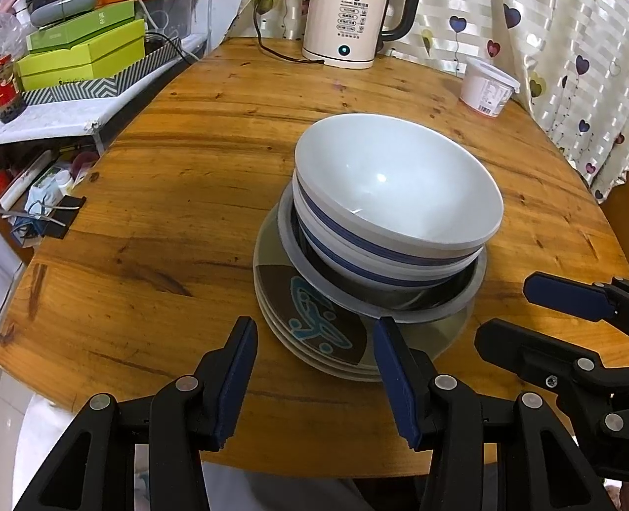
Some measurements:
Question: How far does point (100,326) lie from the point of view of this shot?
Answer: 16.9 centimeters

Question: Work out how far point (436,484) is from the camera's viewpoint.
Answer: 4.6 centimeters

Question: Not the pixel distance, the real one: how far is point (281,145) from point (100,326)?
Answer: 24.1 centimeters

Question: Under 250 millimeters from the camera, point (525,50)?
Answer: no

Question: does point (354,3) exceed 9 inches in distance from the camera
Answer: yes

